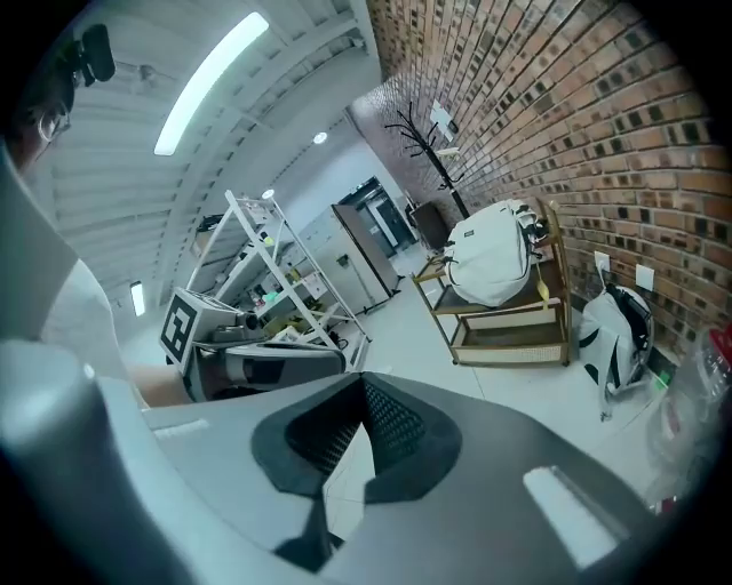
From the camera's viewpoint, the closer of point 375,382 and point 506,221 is point 375,382.
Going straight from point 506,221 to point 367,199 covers 5.11 meters.
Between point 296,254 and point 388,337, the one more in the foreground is point 388,337.
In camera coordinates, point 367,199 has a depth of 4.92 meters.
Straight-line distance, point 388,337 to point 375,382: 1.86 meters.
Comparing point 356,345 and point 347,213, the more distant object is point 347,213.
